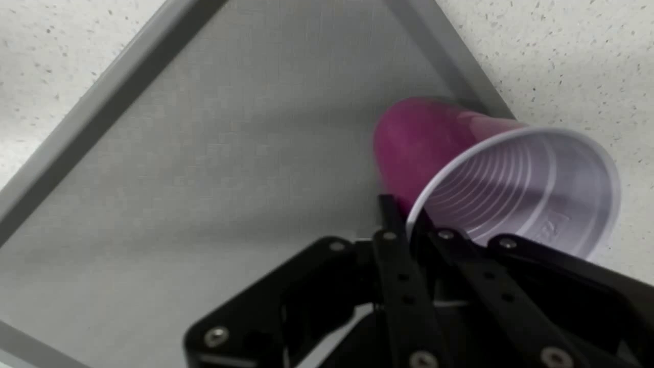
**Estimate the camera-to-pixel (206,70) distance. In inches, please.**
About 9.3 inches.

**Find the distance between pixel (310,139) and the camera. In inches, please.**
I'd say 10.2 inches.

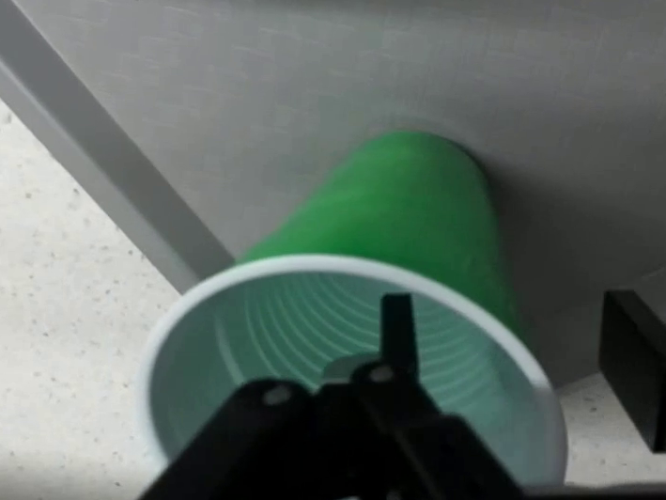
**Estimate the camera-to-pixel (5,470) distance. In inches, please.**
About 14.7 inches.

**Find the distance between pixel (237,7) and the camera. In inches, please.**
I'd say 8.9 inches.

